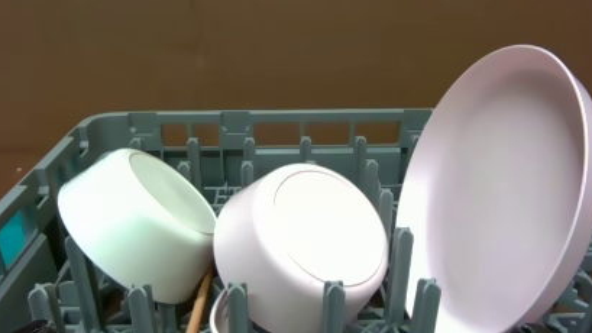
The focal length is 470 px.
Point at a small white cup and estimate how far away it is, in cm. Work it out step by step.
Position in the image: (135, 212)
Edges: (80, 174), (203, 273)
Apparent size = sqrt((203 - 80)^2 + (273 - 174)^2) = 158 px
True size: about 10.4 cm
Depth = focal length * true size / apparent size = 470 * 10.4 / 158 = 30.9 cm
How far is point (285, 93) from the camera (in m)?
0.60
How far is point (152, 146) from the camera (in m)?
0.49
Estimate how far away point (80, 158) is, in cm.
43.5
